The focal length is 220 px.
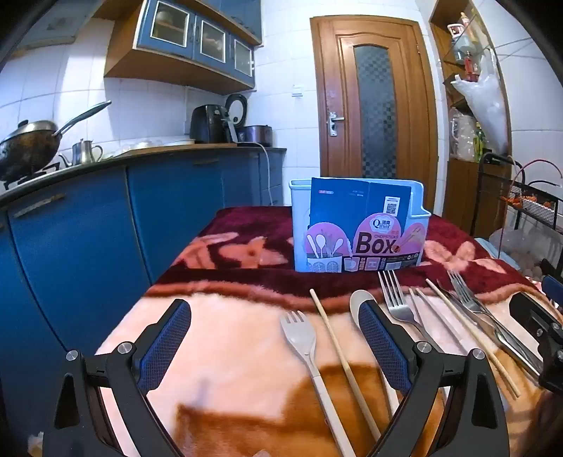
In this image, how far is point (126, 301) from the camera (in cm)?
53.3

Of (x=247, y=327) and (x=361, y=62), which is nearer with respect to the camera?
(x=247, y=327)

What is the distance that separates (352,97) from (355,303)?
151.4 cm

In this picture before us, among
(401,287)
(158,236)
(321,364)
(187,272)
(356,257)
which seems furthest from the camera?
(158,236)

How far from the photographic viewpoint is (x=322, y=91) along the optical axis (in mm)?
1252

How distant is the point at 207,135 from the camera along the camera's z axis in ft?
3.50

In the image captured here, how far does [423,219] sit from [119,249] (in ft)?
2.29

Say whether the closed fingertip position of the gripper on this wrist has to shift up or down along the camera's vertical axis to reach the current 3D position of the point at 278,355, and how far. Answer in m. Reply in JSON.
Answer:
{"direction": "down", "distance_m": 0.055}

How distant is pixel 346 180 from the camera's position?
220 mm

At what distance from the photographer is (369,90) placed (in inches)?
44.53

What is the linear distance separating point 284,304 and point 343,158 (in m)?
1.42

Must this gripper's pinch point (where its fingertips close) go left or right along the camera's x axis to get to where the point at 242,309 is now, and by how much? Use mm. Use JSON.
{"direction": "left", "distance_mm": 33}

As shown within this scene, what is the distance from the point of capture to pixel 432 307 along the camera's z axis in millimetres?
176

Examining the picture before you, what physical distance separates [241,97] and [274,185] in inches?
29.35

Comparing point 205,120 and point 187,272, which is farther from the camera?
point 205,120

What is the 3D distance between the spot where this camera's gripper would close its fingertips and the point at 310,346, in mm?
62

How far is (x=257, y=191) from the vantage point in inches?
50.17

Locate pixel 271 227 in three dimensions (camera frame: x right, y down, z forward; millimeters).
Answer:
(-10, -26, 426)

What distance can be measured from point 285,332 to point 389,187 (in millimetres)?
187

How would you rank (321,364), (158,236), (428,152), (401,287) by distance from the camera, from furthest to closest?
(428,152), (158,236), (401,287), (321,364)

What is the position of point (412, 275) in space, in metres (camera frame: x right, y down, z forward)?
(0.174, 0.044, 0.237)

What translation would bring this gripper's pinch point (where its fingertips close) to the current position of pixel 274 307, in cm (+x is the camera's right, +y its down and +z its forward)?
(-0.2, 3.1, 7.6)

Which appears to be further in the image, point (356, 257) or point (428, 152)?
point (428, 152)

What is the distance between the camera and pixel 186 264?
328mm

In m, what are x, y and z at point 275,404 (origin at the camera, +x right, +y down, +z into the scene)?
(-0.001, 0.106, 0.112)

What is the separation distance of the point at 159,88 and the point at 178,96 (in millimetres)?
171

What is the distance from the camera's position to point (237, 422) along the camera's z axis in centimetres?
9.8
